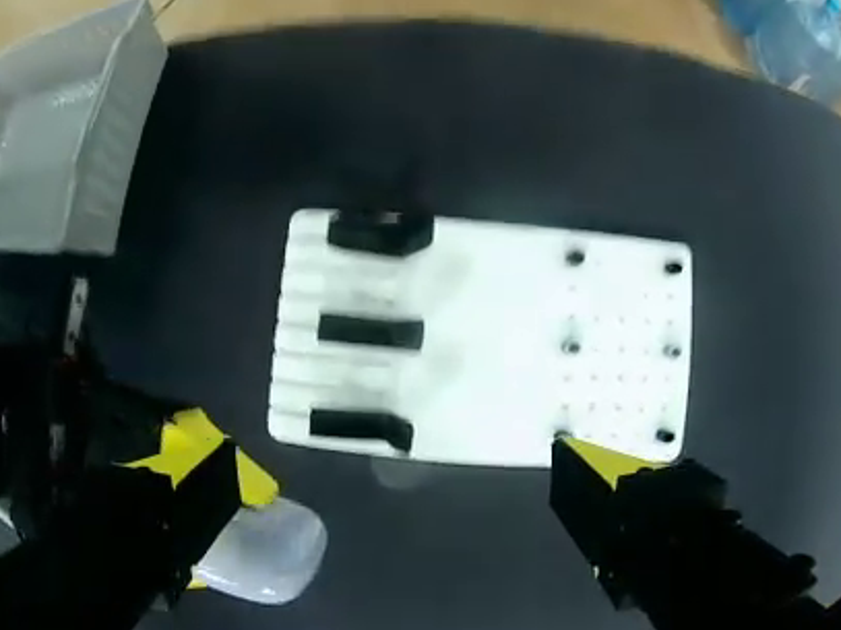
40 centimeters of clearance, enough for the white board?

Yep

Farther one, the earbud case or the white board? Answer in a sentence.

That would be the white board.

